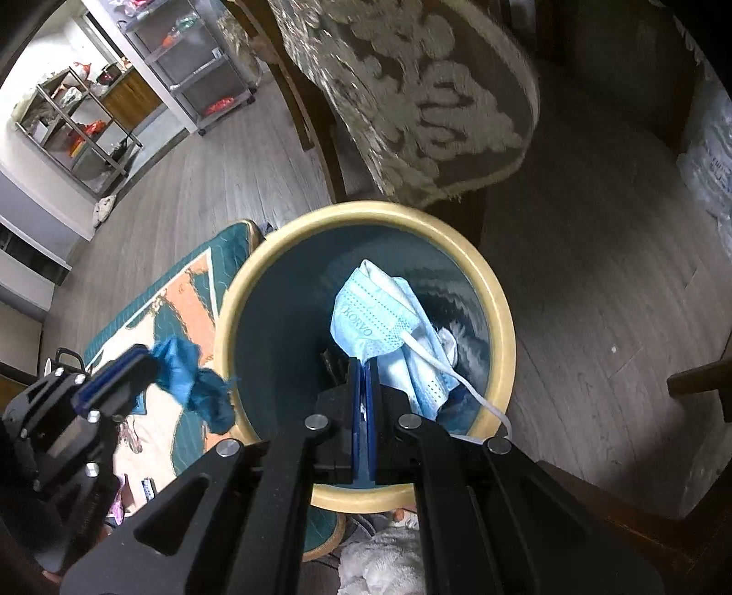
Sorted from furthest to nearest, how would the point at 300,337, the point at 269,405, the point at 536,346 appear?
the point at 536,346, the point at 300,337, the point at 269,405

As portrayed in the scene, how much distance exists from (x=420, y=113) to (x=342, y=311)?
0.388ft

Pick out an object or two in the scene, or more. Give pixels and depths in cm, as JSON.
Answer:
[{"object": "hanging pale-blue face mask", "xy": [366, 311], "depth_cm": 14.0}, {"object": "round yellow-rimmed bin", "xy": [499, 293], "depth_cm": 18.7}]

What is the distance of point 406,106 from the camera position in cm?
12.6

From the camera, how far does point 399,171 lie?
18.4 centimetres

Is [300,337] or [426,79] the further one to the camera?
[300,337]

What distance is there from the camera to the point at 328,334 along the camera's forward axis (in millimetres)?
412

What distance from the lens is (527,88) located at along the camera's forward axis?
8.6 cm

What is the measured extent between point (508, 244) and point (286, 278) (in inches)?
16.54

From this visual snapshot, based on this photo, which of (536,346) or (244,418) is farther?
(536,346)

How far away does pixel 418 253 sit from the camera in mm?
254

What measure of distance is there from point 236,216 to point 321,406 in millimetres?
778

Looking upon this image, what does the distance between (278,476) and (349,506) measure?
16.5cm

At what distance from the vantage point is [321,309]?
1.236 ft

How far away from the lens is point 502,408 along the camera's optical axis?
0.17 metres

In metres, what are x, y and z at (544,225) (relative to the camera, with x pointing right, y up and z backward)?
(0.373, 0.152, -0.475)

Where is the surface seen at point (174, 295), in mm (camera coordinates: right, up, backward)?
(-275, 6, -346)

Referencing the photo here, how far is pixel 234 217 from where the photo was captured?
0.73 metres
